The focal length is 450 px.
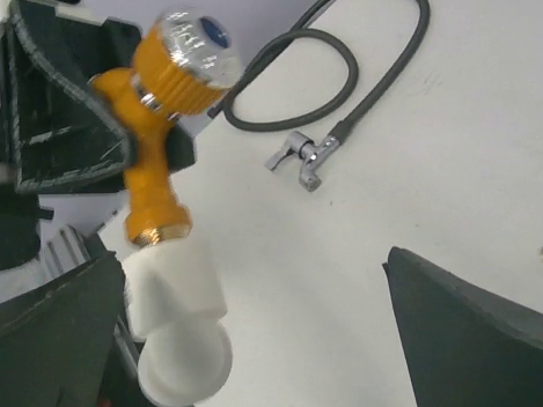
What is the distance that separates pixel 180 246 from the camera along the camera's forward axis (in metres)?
0.164

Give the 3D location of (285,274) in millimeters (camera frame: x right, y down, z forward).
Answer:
(16, 82, 520)

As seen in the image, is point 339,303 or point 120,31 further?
point 339,303

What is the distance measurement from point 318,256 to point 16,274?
0.543m

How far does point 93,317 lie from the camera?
0.122 m

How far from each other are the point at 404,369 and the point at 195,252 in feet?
1.042

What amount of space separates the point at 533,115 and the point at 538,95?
28mm

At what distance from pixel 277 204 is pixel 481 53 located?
0.314 metres

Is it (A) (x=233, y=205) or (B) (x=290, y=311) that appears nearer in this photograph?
(B) (x=290, y=311)

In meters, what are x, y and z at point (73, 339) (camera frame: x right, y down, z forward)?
(-0.049, 0.033, 0.109)

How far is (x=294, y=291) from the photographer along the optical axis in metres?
0.503

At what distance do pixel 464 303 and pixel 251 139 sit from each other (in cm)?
58.6

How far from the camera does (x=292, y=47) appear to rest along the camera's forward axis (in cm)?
74.4

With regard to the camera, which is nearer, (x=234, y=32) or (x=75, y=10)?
(x=75, y=10)

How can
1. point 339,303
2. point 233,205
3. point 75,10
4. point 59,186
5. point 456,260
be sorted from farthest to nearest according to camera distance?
point 233,205 → point 339,303 → point 456,260 → point 75,10 → point 59,186

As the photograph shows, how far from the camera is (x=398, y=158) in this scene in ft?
1.752

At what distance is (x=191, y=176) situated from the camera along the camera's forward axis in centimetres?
68.6

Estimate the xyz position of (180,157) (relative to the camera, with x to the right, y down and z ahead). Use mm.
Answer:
(-41, -20, 200)

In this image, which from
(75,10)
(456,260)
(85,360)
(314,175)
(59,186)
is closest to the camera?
(85,360)

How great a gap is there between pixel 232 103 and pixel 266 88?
2.45 inches

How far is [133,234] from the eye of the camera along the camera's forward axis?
0.566 ft

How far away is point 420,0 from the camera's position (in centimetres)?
64.7

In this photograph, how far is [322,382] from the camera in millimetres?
438
